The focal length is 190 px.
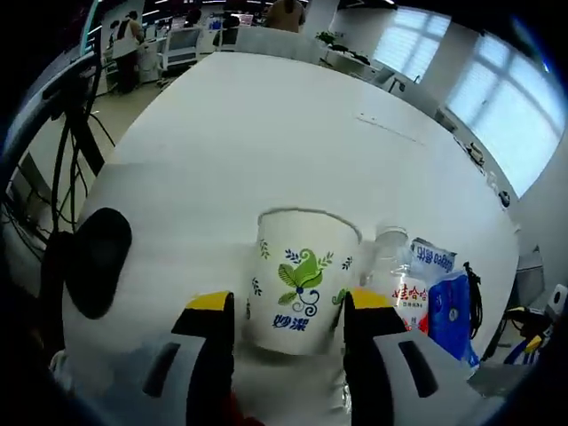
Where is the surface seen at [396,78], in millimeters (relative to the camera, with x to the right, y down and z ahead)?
(1592, -1981, 1929)

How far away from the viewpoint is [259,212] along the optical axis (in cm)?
17.4

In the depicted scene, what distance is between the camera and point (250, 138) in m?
0.23

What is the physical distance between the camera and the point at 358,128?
34.1 cm

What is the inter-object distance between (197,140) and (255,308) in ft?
0.69

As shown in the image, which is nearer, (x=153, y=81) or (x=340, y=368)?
(x=340, y=368)

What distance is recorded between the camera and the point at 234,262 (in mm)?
142

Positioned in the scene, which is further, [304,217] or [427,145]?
[427,145]

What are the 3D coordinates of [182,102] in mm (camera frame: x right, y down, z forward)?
(-197, -200, 261)

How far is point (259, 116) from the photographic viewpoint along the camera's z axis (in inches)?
10.72

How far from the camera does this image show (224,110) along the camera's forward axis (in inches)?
10.40

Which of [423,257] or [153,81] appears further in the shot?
[153,81]

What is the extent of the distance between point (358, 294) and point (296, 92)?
43.2 centimetres

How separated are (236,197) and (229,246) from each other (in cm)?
5.1

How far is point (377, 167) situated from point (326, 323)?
26.1 cm

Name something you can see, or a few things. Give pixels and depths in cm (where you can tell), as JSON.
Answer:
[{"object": "clear plastic bottle", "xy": [401, 292]}, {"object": "white paper cup", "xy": [300, 282], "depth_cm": 8.8}, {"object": "blue packet", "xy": [447, 306]}, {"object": "black mouse", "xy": [96, 271]}, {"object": "white table", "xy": [265, 133], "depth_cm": 24.8}]

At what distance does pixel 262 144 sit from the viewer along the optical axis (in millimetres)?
232

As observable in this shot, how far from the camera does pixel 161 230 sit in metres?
0.14
